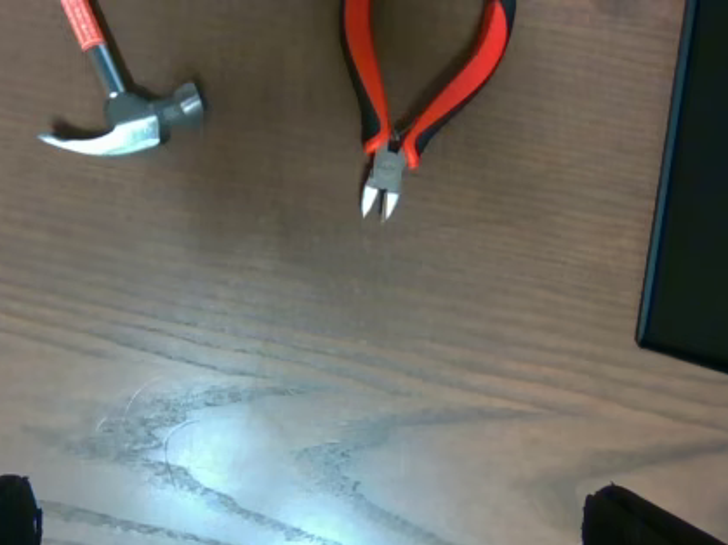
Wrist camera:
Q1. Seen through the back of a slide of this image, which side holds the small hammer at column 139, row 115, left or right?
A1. Right

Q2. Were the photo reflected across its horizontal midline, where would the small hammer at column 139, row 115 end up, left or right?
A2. Left

